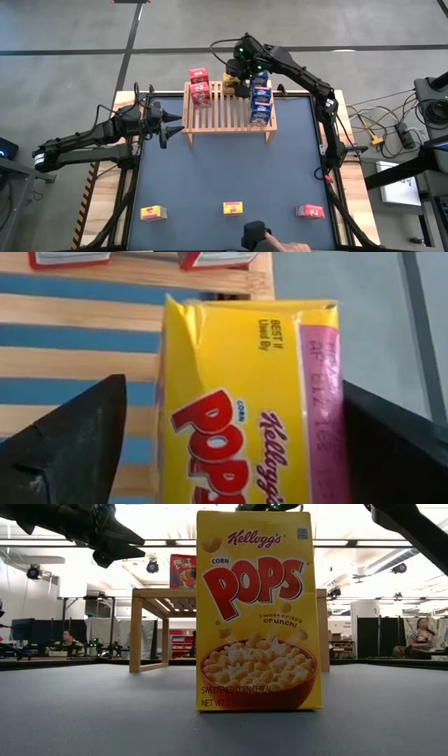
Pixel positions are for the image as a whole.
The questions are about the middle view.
1. Find the distance between the yellow cereal box at (250, 429) and the camera. Measure in cm. Roughly is fine.
8 centimeters
